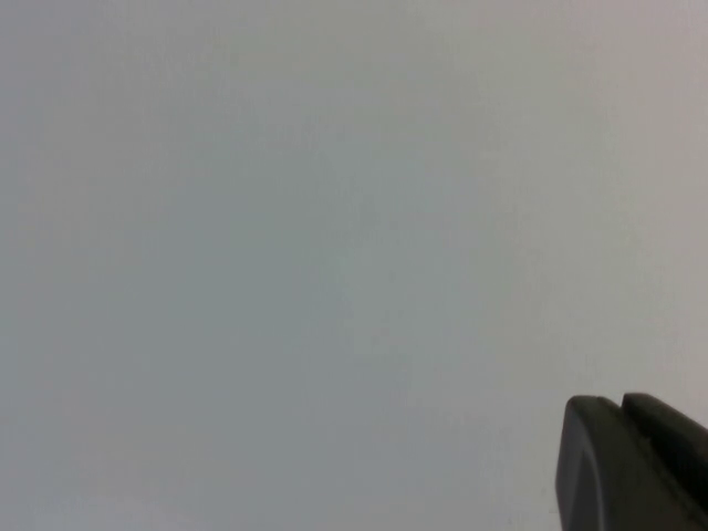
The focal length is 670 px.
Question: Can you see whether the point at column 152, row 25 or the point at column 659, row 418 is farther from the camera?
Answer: The point at column 152, row 25.

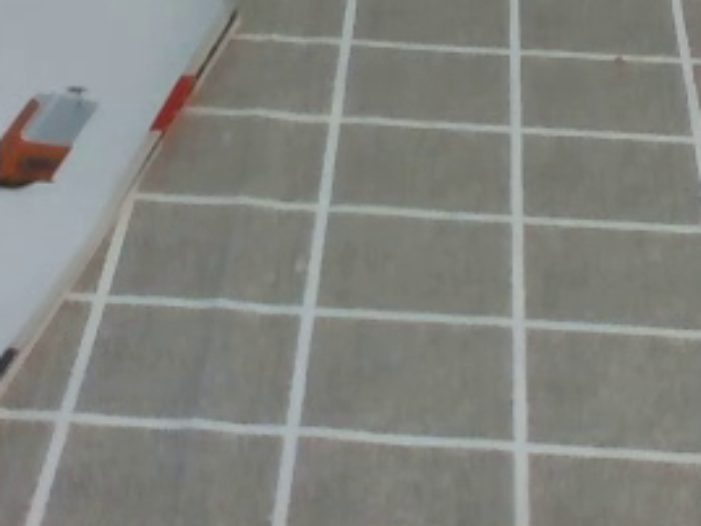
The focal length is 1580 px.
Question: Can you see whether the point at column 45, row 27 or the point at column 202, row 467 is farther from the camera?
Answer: The point at column 45, row 27.

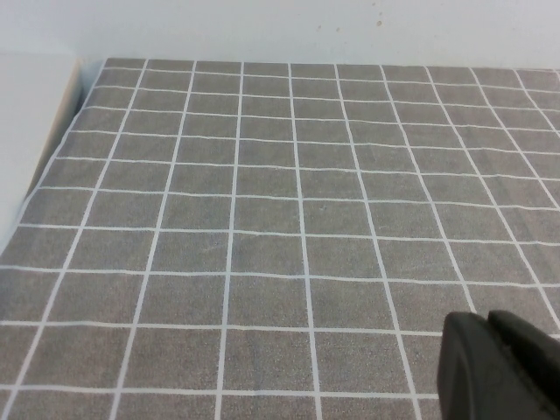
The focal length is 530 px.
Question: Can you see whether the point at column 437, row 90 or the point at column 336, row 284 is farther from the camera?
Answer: The point at column 437, row 90.

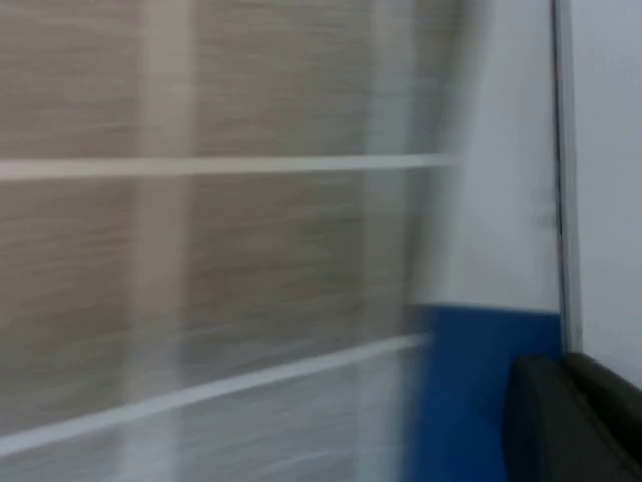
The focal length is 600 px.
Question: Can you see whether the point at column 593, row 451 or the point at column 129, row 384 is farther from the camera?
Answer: The point at column 129, row 384.

